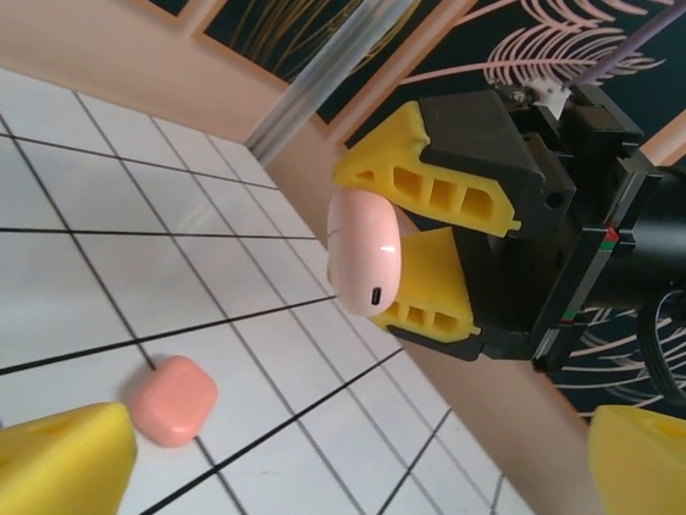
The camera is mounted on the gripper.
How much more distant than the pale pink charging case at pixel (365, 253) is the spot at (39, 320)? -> 5.1in
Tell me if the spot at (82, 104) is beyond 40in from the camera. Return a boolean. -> false
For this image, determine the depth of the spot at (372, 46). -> 29.6in
